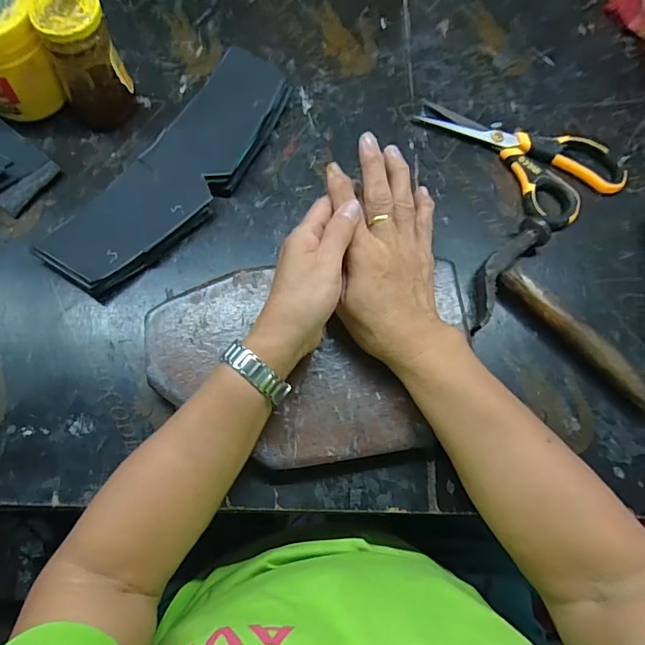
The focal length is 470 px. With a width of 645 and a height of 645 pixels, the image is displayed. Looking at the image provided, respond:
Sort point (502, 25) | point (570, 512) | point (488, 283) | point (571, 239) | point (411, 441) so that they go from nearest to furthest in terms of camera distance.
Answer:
point (570, 512) → point (411, 441) → point (488, 283) → point (571, 239) → point (502, 25)

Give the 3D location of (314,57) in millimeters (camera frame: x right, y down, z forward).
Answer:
(-13, -279, 534)

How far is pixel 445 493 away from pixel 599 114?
41.9 cm

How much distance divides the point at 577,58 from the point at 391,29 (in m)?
0.198

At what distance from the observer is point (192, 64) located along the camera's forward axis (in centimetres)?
52.2

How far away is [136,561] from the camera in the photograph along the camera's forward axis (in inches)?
10.75

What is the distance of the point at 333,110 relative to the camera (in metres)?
0.511

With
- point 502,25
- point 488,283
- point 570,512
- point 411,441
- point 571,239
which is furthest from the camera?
point 502,25

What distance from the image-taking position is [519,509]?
31.4cm

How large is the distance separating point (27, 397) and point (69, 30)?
0.307 metres

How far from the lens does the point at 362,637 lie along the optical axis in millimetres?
238

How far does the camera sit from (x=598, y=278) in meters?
0.466

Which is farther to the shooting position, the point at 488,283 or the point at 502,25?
the point at 502,25

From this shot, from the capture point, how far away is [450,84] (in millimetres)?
530

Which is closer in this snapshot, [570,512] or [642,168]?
[570,512]

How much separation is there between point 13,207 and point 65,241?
0.251 ft

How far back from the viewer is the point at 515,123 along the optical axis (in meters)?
0.525

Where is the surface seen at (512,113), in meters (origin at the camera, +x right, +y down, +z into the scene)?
(0.189, -0.208, 0.528)

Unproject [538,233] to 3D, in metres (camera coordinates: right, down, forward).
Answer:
(0.186, -0.074, 0.445)

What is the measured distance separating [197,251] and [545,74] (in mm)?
415

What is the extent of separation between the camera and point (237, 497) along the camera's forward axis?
14.24 inches

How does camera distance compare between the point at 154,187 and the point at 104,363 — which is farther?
the point at 154,187

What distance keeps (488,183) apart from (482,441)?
0.275 m
